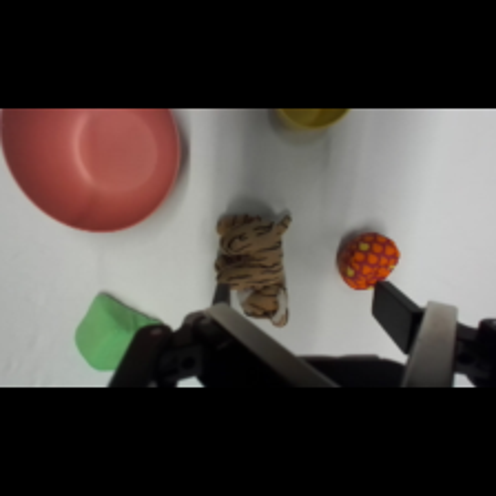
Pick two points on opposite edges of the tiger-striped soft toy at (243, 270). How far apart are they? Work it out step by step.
Physical size ~ 7.3 cm
Edges: (217, 269), (282, 272)
Size in pixels = sqrt((282 - 217)**2 + (272 - 269)**2) = 65 px
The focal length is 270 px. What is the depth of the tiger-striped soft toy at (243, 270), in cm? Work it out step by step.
Depth = focal length * physical size / size in pixels = 270 * 7.3 / 65 = 30.3 cm
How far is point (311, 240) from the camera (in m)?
0.344
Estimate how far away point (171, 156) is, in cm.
29.9
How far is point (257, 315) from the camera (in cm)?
32.2
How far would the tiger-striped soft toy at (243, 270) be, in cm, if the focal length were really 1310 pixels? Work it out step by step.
Depth = focal length * physical size / size in pixels = 1310 * 7.3 / 65 = 147.1 cm
